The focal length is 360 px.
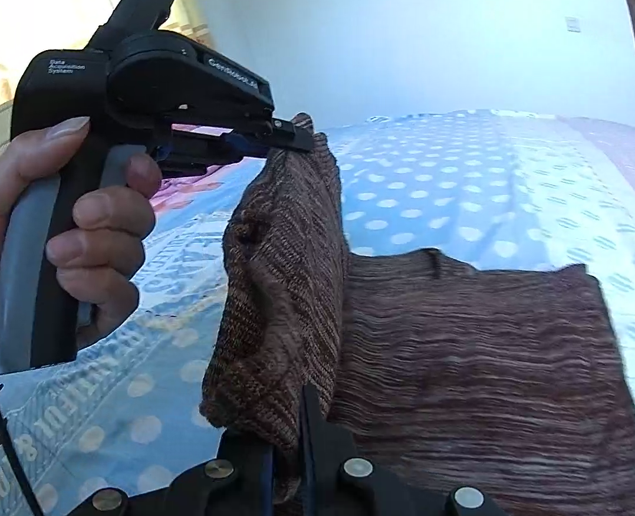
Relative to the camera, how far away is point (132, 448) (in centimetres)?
22.9

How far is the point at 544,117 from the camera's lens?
0.992 m

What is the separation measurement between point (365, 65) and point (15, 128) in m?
2.247

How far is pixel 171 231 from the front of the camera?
0.675m

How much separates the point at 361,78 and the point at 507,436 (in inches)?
87.99

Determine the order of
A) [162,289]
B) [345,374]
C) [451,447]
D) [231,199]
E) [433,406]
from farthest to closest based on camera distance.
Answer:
[231,199], [162,289], [345,374], [433,406], [451,447]

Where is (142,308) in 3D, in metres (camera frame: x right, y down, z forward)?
(-0.226, 0.062, 0.428)

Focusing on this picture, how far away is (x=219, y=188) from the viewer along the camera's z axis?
2.866 ft

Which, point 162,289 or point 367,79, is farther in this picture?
point 367,79

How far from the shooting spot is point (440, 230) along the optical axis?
1.439ft

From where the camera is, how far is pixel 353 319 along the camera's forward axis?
0.306 m

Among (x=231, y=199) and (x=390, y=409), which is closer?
(x=390, y=409)

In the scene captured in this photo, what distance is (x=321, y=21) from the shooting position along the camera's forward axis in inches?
75.96

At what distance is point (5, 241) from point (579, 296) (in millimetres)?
380

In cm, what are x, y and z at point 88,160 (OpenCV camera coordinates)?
(-9.0, -4.2, 12.1)

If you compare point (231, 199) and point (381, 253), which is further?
point (231, 199)

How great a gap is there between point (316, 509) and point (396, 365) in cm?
19.7

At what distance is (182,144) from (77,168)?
0.063m

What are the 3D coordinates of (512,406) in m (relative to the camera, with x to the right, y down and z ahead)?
(0.127, 0.089, 0.194)

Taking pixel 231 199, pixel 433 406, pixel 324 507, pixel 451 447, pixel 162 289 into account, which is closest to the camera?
pixel 324 507

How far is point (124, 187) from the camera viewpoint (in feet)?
0.421

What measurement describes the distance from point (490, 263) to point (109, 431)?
1.309ft

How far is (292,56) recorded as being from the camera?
2.115 m
